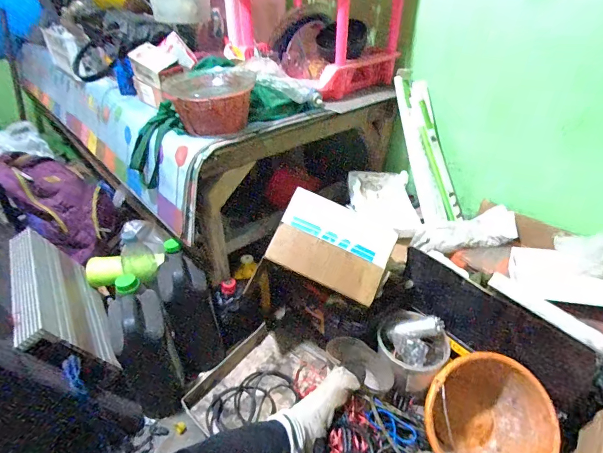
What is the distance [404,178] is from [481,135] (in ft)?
0.830

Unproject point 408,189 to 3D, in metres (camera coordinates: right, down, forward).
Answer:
(0.348, -0.121, 1.149)

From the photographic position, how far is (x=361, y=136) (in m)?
1.099

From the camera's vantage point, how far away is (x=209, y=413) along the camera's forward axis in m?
0.873

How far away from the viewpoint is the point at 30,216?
3.370 ft

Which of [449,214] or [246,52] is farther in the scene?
[246,52]

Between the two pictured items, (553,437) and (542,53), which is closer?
(553,437)

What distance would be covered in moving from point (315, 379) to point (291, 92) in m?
0.740

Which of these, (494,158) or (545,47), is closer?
(545,47)

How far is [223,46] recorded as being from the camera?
118.6cm

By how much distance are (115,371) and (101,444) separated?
0.559 ft

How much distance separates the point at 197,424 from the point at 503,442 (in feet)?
2.308

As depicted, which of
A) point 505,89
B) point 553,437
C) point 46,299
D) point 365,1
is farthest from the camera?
point 365,1

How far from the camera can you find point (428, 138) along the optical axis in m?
1.026

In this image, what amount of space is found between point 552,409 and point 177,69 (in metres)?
1.163

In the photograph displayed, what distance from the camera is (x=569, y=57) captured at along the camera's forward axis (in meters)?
0.841

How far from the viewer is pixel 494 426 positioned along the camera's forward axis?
81.8 cm

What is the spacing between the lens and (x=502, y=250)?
969mm

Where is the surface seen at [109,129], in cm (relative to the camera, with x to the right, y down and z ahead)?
(-56.1, -28.4, 103.1)

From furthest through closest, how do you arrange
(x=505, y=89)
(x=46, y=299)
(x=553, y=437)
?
(x=505, y=89) → (x=46, y=299) → (x=553, y=437)

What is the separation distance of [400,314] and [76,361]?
74.6 centimetres

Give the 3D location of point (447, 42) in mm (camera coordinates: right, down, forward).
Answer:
(416, -523, 1008)

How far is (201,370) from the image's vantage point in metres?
0.932
